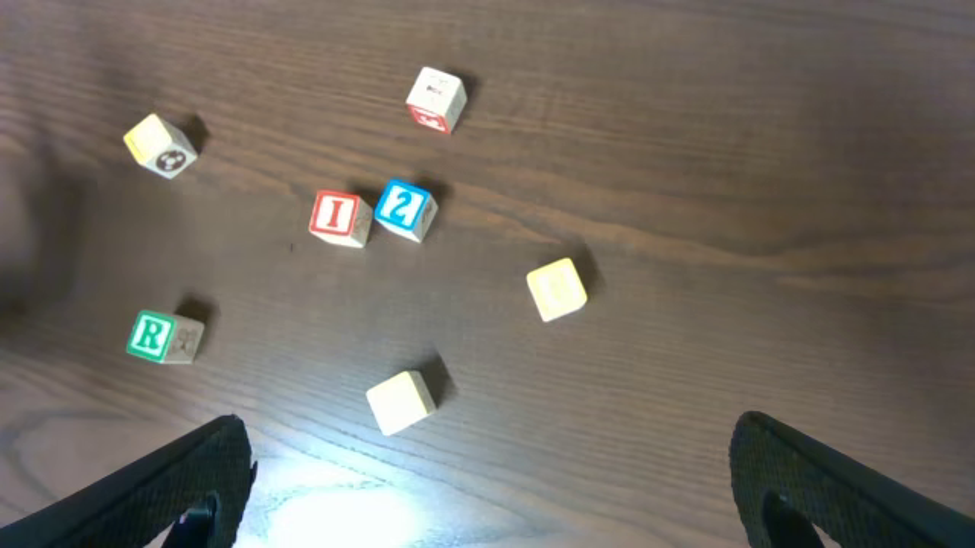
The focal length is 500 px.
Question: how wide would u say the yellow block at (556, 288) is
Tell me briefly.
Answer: Something like 2.9 cm.

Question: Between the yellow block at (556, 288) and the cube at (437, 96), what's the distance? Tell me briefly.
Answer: 15.6 cm

